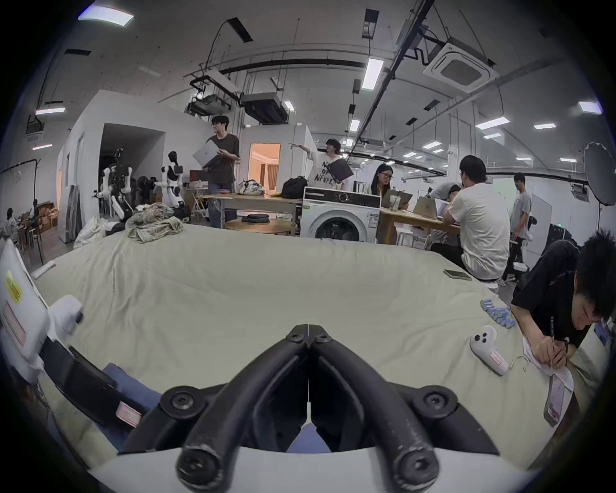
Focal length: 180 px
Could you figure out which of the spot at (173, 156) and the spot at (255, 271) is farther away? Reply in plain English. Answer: The spot at (173, 156) sits farther back.
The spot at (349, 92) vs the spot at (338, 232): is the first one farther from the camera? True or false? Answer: True.
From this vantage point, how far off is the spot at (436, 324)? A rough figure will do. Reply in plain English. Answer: 1 foot from the camera.
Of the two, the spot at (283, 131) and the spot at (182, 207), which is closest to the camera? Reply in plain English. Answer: The spot at (182, 207), by the look of it.
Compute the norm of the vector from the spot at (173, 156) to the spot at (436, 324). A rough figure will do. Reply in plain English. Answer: roughly 14 feet
